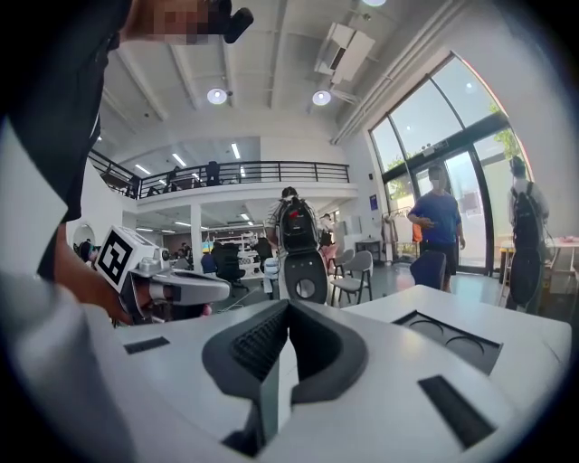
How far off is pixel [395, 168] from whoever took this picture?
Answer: 308.2 centimetres.
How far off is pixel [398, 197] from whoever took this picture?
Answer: 322.6 centimetres.
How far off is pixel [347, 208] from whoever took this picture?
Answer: 507.2 centimetres.
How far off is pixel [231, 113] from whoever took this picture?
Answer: 385.0 centimetres.
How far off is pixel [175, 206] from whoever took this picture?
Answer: 336.3 centimetres.
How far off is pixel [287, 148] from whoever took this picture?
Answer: 439.1 centimetres.
